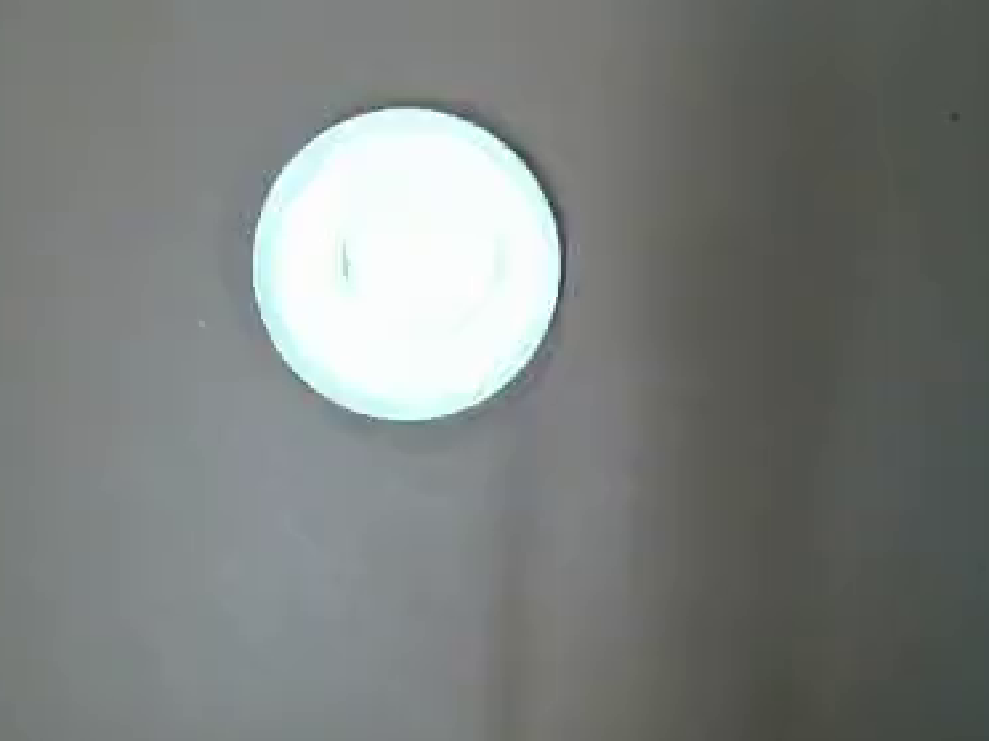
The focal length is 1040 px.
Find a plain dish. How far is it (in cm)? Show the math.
Position in the image: (408, 266)
Opposite edges: (406, 107), (406, 420)
Apparent size = 420 − 107 = 313 px
Actual size ≈ 18.8 cm
Depth = focal length × actual size / apparent size = 1040 × 18.8 / 313 = 62.5 cm
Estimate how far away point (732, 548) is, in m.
0.657
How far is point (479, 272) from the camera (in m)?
0.632
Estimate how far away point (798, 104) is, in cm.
61.5
